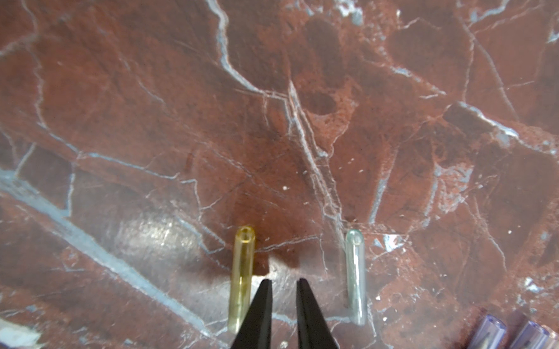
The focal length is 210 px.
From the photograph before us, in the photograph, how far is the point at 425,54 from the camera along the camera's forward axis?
0.300 ft

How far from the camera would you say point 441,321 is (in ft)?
0.424

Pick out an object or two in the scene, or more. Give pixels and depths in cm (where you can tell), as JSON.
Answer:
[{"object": "loose clear cover", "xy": [355, 276]}, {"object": "loose yellow cover", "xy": [243, 276], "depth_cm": 9.7}]

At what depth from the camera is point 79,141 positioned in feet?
0.264

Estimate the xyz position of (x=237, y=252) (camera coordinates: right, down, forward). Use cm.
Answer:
(-1.8, 3.2, 9.3)

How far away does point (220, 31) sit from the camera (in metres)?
0.079

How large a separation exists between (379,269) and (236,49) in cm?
12.3

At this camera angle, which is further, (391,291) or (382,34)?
(391,291)

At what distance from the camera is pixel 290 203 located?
9.8 centimetres

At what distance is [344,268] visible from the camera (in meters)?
0.110

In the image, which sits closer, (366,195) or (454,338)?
(366,195)

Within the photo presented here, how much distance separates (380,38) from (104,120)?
0.378ft

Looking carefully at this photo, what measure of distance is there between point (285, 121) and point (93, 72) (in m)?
0.072

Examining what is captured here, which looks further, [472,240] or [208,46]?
[472,240]

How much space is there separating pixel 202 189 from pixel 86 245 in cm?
5.2

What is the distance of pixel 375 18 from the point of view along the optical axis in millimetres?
85

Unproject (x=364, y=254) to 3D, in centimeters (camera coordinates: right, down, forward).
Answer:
(4.5, 4.0, 11.0)

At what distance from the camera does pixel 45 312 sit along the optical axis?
0.093 metres
